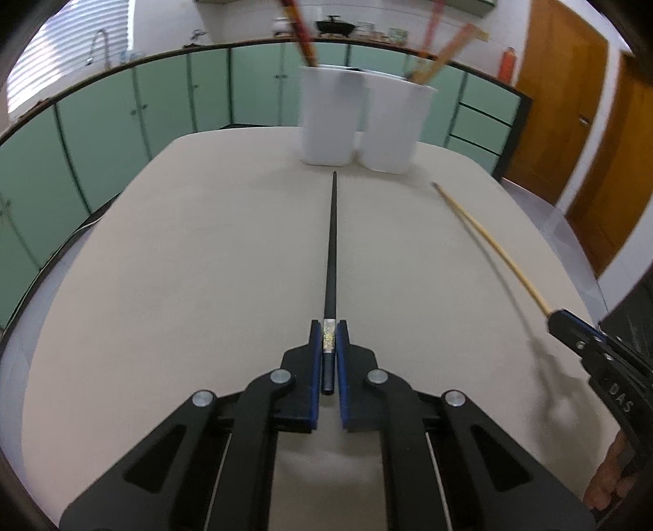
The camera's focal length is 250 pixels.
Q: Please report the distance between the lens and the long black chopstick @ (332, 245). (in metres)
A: 0.172 metres
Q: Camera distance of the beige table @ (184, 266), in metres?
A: 0.166 metres
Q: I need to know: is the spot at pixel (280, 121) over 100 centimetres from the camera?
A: Yes
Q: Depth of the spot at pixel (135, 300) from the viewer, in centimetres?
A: 14.0 centimetres
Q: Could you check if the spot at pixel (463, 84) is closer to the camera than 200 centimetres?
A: Yes
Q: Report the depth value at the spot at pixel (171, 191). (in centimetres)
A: 23.2 centimetres
